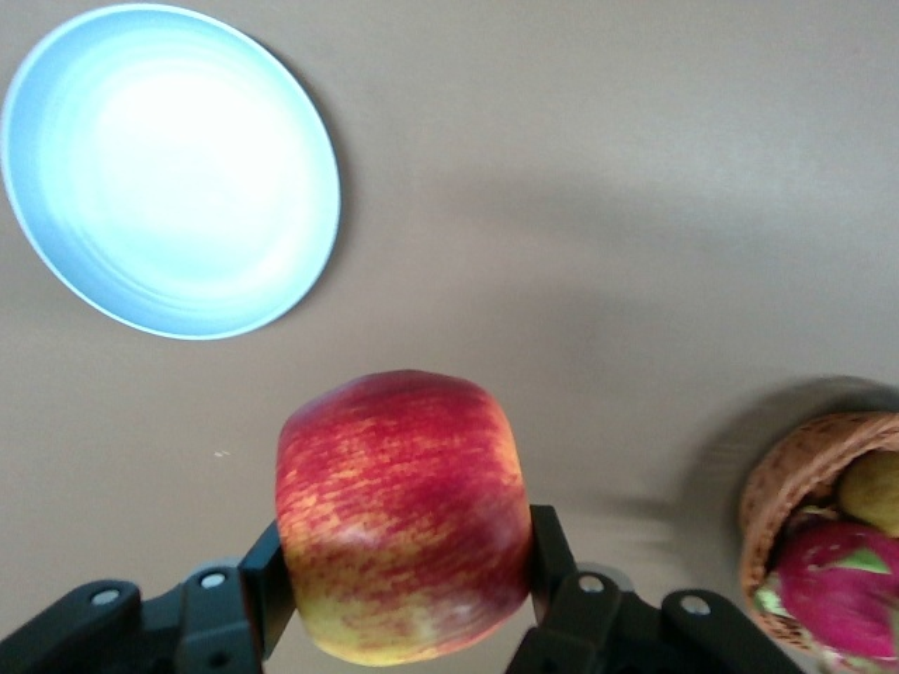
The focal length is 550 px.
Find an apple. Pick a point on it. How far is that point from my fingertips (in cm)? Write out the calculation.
Where the fingertips would meet: pixel (419, 548), depth ~ 16.4 cm
Apple: pixel (403, 511), depth ~ 11.7 cm
Forward = object depth - fingertip depth = 11.7 - 16.4 = -4.7 cm
Right of the fingertips ~ 0.0 cm
Down from the fingertips ~ -2.6 cm
Distance = sqrt(forward**2 + right**2 + down**2) = sqrt((-4.7)**2 + 0.0**2 + (-2.6)**2) = 5.4 cm
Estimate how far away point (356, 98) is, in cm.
34.4
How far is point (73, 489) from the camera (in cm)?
42.9
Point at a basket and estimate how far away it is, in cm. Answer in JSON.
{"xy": [806, 462], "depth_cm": 39.9}
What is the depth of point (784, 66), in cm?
35.6
